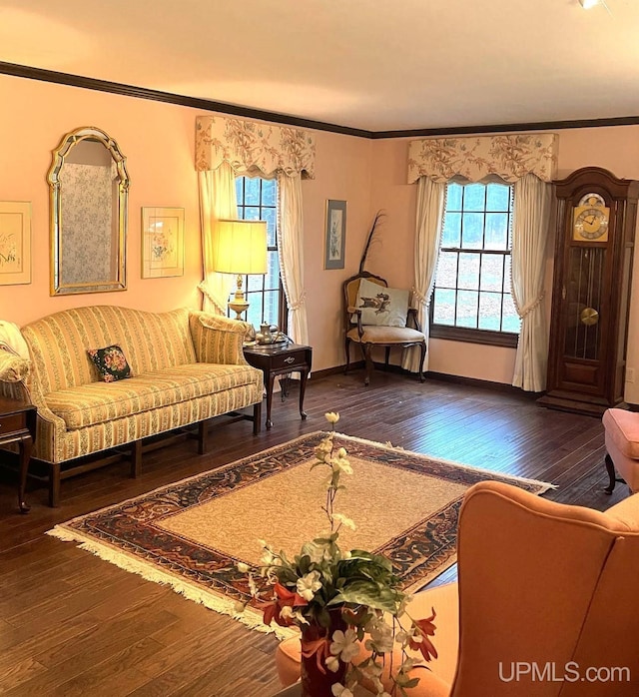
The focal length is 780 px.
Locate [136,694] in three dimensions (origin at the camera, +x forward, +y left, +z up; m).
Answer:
(2.57, 0.60, -1.14)

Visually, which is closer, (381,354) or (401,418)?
(401,418)

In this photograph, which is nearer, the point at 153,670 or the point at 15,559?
the point at 153,670

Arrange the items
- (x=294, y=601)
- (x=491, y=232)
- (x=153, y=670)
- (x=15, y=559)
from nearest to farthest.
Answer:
(x=294, y=601)
(x=153, y=670)
(x=15, y=559)
(x=491, y=232)

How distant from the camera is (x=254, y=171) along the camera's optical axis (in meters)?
6.34

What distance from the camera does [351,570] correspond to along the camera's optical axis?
1.40 meters

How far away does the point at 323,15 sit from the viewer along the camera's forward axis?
3369mm

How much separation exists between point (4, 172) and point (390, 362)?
434 centimetres

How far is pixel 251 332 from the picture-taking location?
5.61 meters

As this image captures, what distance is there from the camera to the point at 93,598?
3188mm

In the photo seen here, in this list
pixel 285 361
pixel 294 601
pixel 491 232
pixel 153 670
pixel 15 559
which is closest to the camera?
pixel 294 601

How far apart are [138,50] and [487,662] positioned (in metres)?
3.63

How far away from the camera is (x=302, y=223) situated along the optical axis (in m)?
6.87

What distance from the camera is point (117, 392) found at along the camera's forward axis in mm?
4504

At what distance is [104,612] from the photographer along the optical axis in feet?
10.1

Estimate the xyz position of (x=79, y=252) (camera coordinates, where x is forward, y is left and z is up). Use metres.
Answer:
(5.13, 1.58, 0.64)

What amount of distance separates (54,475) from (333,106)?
347 centimetres

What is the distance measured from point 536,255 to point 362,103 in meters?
2.10

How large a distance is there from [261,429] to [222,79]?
243cm

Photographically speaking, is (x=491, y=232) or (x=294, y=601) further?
(x=491, y=232)

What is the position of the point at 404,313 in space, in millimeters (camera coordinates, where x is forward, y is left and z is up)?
(7527, -826, 343)

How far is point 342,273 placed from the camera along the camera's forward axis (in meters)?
7.66

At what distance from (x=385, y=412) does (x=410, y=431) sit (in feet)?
1.84
